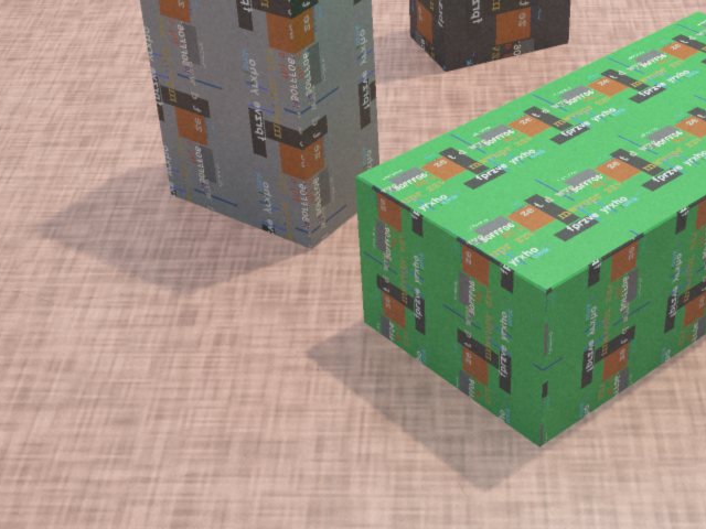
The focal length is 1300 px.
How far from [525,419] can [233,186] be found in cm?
22.7

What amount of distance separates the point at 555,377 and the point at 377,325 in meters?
0.113

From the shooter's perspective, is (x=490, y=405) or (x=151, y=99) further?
(x=151, y=99)

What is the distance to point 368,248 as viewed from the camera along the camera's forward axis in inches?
23.88

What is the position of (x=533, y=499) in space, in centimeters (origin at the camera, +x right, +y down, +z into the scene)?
(7.5, 9.8, 53.9)

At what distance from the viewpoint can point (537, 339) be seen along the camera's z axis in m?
0.531

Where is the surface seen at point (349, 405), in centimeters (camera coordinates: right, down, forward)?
(-0.2, 6.4, 59.3)

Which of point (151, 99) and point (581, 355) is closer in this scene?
point (581, 355)

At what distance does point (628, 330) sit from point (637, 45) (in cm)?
18.2

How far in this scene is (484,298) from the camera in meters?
0.548

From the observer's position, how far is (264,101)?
655 millimetres

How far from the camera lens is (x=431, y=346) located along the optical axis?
1.964ft

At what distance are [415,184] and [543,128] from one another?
7.6 centimetres

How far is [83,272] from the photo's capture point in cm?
68.7

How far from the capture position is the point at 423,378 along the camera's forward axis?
0.604m

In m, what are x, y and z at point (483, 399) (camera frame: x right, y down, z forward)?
(0.058, 0.060, 0.582)

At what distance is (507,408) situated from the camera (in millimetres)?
570

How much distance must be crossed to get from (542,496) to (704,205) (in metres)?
0.145

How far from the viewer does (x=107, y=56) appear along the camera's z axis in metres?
0.889

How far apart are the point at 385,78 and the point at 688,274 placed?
12.50 inches
